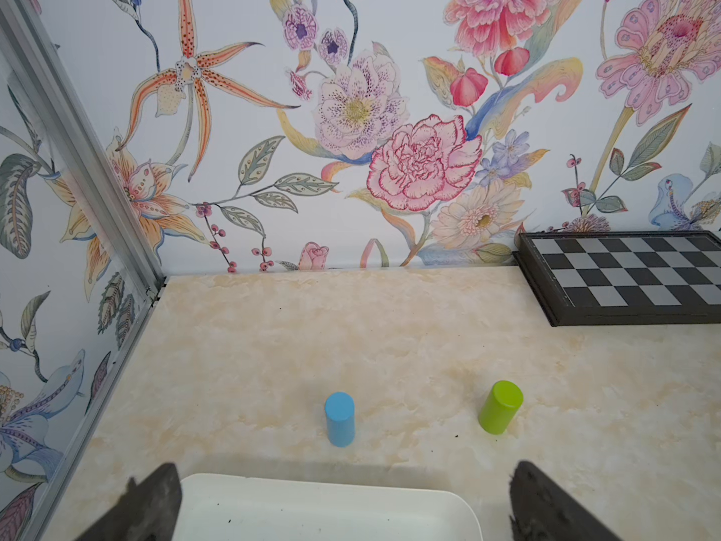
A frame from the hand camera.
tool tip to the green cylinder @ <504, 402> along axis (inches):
7.4
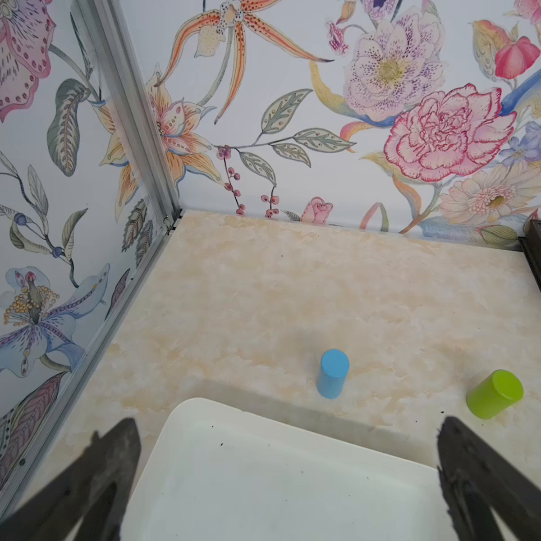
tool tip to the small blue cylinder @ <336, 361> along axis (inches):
6.8
